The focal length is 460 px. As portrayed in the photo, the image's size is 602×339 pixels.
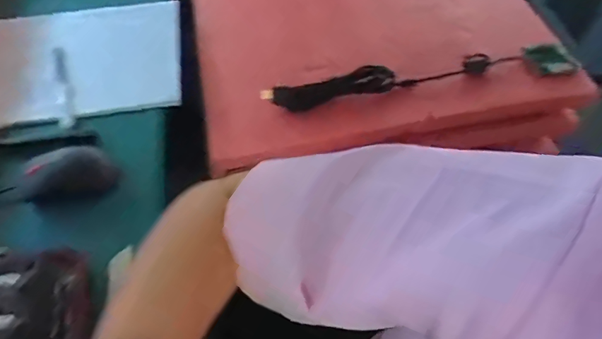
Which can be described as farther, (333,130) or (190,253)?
(333,130)

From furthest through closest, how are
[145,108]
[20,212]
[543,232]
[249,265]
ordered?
1. [145,108]
2. [20,212]
3. [249,265]
4. [543,232]

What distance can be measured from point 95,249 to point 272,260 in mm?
309

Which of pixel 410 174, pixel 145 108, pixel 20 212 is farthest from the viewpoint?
pixel 145 108

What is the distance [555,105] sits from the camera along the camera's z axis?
0.579 meters

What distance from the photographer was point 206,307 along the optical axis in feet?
1.028

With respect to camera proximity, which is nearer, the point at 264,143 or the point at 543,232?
the point at 543,232

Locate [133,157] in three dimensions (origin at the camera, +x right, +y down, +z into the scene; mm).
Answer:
(-188, -13, 514)

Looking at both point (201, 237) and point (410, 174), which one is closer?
point (410, 174)

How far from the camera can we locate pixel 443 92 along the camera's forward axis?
57.3 cm

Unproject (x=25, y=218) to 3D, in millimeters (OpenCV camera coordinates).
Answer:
(-286, 51, 474)

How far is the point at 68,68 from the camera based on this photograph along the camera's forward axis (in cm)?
59.0

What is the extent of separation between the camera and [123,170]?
19.88 inches

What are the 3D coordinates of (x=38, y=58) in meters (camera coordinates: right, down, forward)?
(-0.339, -0.144, 0.591)

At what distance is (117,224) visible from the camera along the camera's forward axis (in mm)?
505

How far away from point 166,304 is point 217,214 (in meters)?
0.069

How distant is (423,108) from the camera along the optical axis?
1.871 feet

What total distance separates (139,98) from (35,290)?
0.883 feet

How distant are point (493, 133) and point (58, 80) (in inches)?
21.90

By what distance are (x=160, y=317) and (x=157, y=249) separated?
0.045 meters

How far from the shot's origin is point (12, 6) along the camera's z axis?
0.728m

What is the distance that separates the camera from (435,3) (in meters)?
0.737

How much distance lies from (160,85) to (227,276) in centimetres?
33.3
